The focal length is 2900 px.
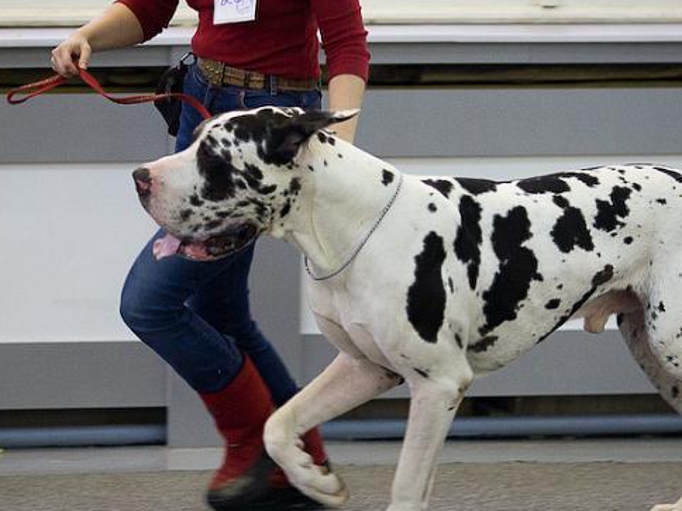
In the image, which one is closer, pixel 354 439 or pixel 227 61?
pixel 227 61

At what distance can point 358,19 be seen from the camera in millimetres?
7566

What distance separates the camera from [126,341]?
1049 cm

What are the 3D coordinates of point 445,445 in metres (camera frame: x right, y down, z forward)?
(0.38, 0.70, 10.61)

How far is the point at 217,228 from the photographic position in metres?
6.93

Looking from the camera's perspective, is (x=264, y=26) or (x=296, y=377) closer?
(x=264, y=26)

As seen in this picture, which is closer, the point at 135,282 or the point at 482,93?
the point at 135,282

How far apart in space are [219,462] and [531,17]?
2180 mm

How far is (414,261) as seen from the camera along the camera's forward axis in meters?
7.15

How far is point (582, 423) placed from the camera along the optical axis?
10899 millimetres

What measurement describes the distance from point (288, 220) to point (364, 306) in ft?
0.92

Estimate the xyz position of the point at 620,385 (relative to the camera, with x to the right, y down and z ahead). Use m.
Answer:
(1.05, 0.48, 10.83)

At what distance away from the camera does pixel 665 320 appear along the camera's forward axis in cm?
765

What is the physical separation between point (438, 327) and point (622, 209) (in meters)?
0.72

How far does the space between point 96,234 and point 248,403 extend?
2.26 meters

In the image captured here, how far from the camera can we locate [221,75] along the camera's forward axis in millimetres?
7816

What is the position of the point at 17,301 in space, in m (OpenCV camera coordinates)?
(-1.16, 0.17, 10.47)

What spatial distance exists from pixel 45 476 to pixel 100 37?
6.81 feet

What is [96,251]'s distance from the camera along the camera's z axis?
1048 centimetres

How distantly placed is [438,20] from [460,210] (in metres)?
3.58

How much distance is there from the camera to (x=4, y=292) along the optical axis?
34.3 ft
